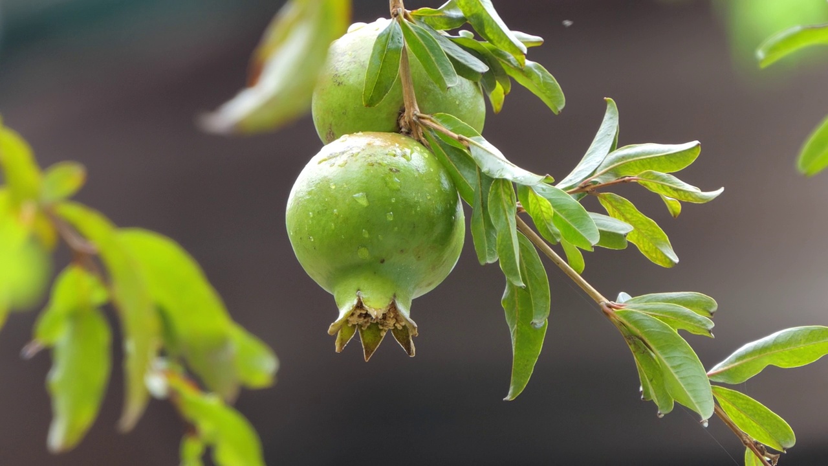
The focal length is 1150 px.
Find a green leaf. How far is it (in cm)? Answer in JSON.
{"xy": [125, 304], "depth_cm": 29.0}
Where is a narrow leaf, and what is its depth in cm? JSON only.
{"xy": [383, 65], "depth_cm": 43.1}
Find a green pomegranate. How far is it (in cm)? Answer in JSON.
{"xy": [376, 232], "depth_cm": 43.1}
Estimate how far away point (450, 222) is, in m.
0.444
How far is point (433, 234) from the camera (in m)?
0.438
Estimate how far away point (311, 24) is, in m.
0.257
